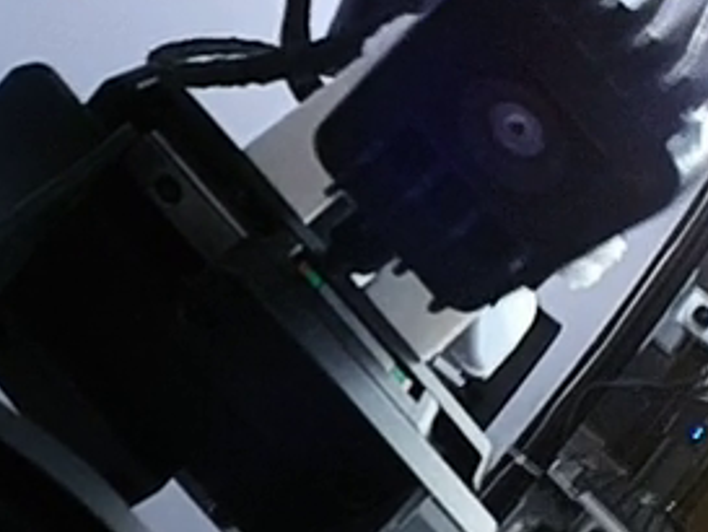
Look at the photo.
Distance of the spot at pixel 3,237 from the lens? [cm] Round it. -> about 12 cm
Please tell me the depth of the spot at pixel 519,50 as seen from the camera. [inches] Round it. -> about 4 in
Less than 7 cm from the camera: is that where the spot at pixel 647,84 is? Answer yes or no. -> no
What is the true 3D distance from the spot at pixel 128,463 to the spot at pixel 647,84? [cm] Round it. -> about 12 cm
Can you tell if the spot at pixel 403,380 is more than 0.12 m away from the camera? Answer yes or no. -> yes
